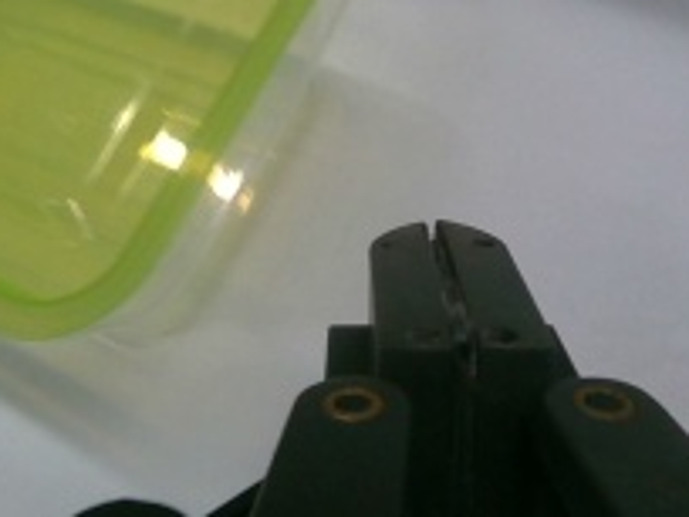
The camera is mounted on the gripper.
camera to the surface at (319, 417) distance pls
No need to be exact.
7cm

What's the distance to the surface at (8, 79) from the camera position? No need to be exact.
21cm

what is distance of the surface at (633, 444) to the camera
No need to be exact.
7cm

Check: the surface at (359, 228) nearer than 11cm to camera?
No

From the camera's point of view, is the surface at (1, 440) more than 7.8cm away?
Yes

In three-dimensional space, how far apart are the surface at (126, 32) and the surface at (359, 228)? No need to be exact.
9cm

